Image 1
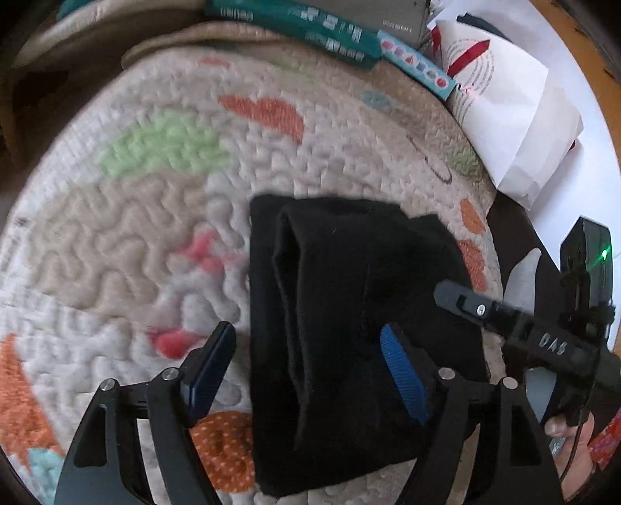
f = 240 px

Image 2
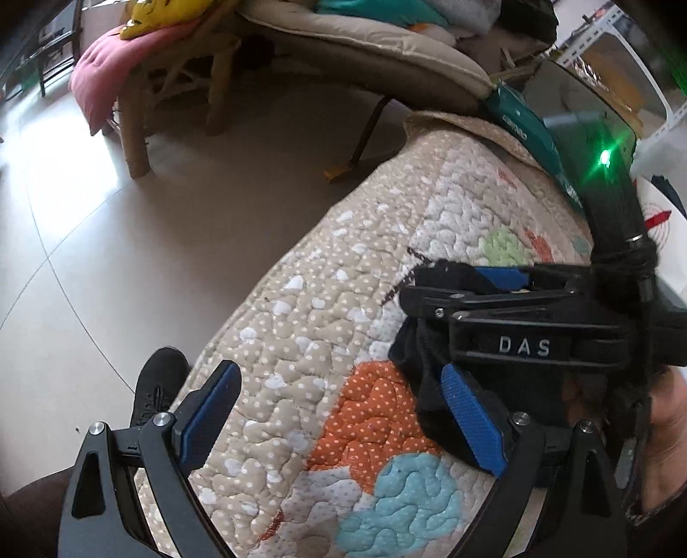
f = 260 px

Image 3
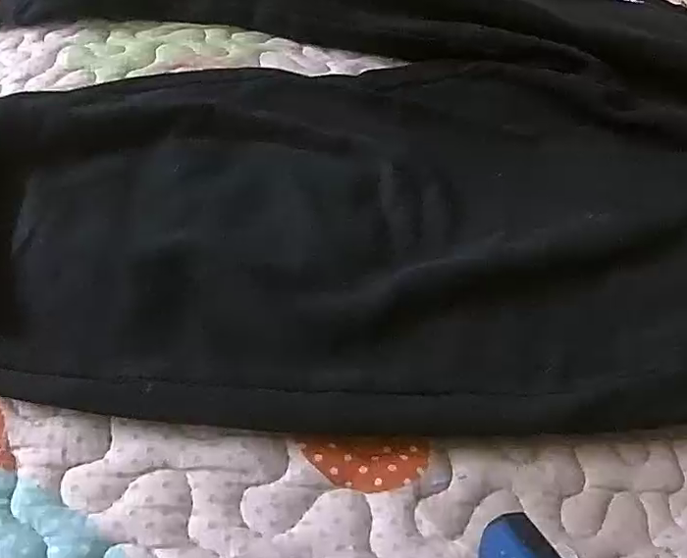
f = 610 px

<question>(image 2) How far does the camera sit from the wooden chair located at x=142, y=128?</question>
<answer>382 mm</answer>
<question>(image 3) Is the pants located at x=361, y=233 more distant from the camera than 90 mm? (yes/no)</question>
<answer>yes</answer>
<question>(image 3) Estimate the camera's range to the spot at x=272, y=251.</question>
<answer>194 mm</answer>
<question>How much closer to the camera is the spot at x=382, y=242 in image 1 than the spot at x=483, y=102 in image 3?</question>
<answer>141 mm</answer>
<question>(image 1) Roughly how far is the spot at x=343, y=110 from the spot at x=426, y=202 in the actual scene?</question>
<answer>169 mm</answer>
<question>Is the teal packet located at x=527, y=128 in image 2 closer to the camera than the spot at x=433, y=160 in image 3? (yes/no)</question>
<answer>no</answer>
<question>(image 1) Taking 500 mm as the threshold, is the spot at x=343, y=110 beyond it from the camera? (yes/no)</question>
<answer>no</answer>
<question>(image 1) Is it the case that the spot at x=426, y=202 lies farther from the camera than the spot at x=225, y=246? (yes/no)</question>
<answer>yes</answer>
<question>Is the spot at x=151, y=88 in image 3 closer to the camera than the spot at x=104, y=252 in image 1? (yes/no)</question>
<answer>no</answer>
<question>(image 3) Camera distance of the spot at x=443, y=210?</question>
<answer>228 mm</answer>
